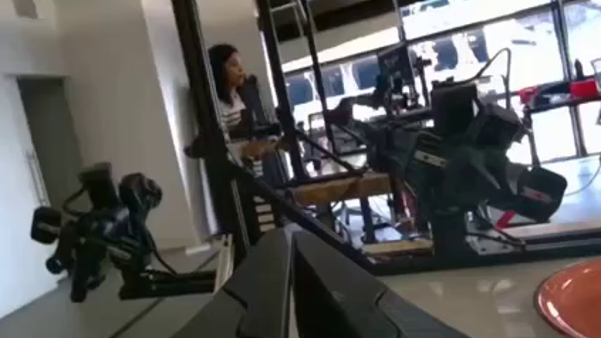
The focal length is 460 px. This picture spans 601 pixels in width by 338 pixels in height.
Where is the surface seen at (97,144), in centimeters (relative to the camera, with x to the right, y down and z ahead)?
(-206.8, -25.3, 450.7)

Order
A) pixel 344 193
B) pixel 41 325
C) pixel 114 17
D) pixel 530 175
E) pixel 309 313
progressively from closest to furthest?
1. pixel 309 313
2. pixel 530 175
3. pixel 344 193
4. pixel 41 325
5. pixel 114 17

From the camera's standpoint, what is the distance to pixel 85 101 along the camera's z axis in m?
4.482

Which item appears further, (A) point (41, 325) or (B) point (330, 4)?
(B) point (330, 4)

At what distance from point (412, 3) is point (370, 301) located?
202.29 inches

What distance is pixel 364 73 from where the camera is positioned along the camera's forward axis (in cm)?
487.3

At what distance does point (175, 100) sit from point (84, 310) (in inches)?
84.39

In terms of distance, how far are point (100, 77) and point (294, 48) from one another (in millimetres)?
2110

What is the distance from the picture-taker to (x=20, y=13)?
4.044 m

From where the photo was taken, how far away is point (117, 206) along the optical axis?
875 millimetres

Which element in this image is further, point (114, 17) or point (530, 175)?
point (114, 17)

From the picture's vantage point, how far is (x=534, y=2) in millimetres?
4629

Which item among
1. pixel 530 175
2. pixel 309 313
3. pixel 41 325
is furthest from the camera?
pixel 41 325

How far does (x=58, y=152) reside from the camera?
171.58 inches

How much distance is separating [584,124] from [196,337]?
16.767 feet

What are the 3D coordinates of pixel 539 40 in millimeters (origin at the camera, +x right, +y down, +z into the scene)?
(2273, -1235, 4662)

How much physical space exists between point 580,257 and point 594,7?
4.619m

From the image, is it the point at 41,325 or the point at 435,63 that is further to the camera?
the point at 435,63

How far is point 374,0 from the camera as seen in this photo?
481.3 cm

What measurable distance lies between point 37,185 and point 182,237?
1.425 meters

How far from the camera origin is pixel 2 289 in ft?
11.439

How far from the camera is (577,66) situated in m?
4.542

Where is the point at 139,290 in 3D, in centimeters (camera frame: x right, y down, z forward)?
(-33.0, 24.9, 91.5)
